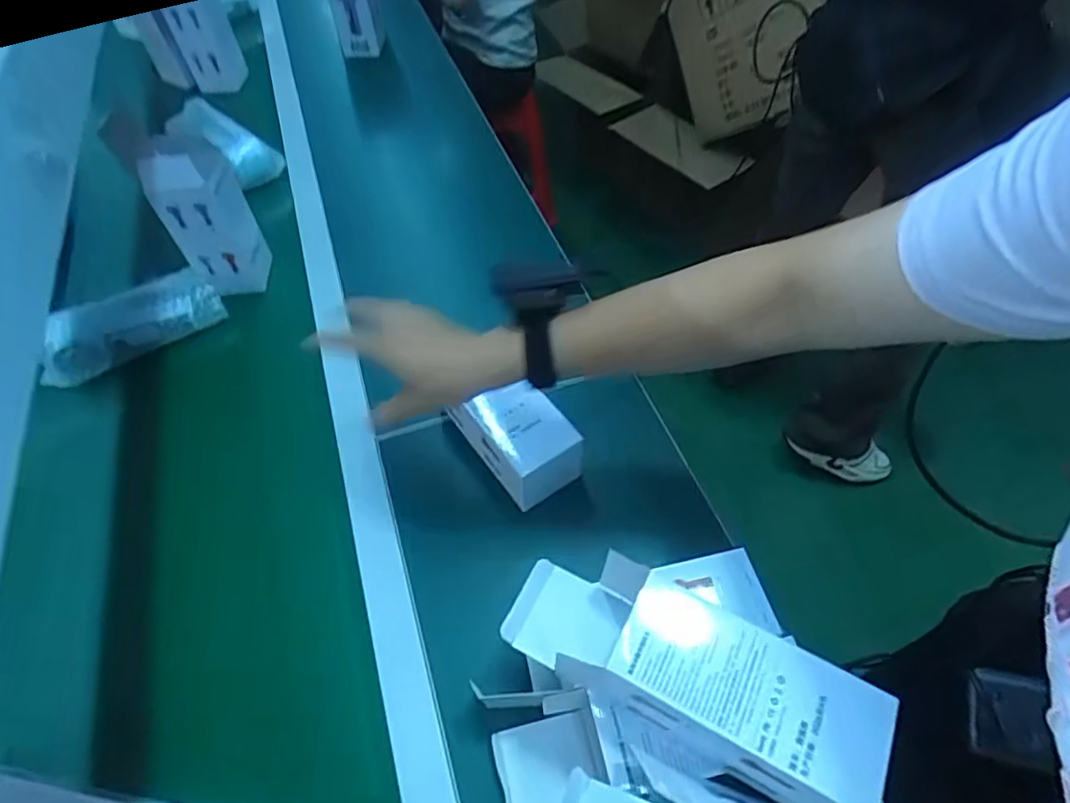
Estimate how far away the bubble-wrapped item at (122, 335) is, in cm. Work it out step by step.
Edge pixels: (40, 377), (221, 297)
Real size ≈ 22.1 cm
Size in the image = sqrt((221 - 40)^2 + (377 - 297)^2) = 198 px
Focal length ≈ 590 px
Depth = focal length * real size / size in the image = 590 * 22.1 / 198 = 65.9 cm
